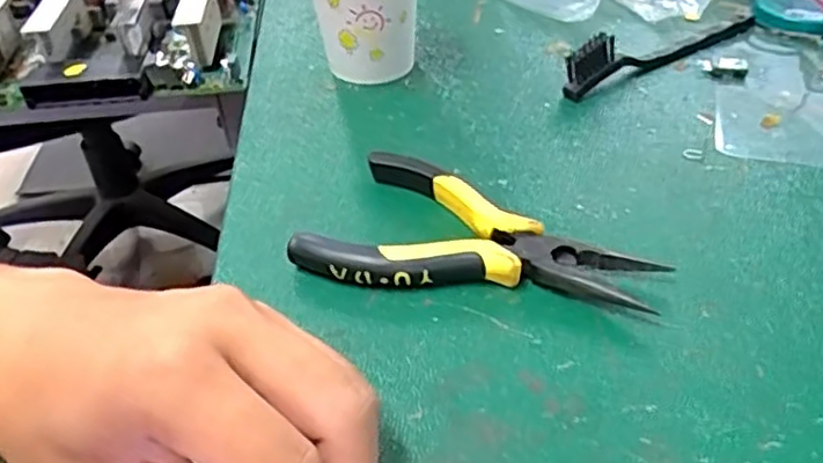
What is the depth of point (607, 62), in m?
0.438
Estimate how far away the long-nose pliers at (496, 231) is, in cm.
31.8
